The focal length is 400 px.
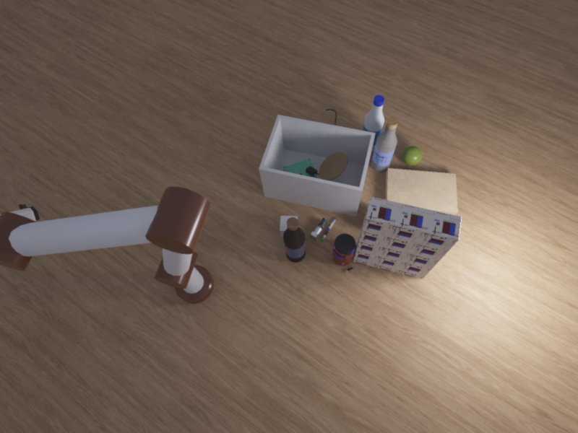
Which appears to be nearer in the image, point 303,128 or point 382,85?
point 303,128

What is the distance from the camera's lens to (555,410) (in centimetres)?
100.6

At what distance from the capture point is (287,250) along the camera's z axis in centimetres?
113.4

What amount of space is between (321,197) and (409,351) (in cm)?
49.3

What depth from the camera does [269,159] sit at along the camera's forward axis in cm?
120.8

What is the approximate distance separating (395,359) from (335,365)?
162 mm

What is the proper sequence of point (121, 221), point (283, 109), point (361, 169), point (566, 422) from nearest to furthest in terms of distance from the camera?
point (121, 221) → point (566, 422) → point (361, 169) → point (283, 109)

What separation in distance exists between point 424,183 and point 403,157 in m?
0.111

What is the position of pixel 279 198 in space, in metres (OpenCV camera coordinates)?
(-0.029, -0.059, 1.282)

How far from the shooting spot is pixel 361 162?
131.9cm

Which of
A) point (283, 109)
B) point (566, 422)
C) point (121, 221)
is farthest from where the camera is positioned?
point (283, 109)

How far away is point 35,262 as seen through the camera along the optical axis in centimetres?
124.5

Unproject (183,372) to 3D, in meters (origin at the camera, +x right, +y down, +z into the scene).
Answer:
(-0.288, 0.424, 1.089)

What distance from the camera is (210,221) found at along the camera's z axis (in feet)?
4.177

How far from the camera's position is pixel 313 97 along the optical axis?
1.463 metres

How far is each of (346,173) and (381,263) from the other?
1.103ft

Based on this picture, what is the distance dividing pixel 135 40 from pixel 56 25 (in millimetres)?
374

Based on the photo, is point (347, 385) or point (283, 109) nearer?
point (347, 385)

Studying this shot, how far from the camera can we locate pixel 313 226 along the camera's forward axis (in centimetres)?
124.8

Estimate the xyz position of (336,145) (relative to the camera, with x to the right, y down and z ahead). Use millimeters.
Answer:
(150, -226, 1270)

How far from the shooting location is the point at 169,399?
3.483 ft

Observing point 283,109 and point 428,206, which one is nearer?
point 428,206

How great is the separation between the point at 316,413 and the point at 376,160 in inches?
29.74
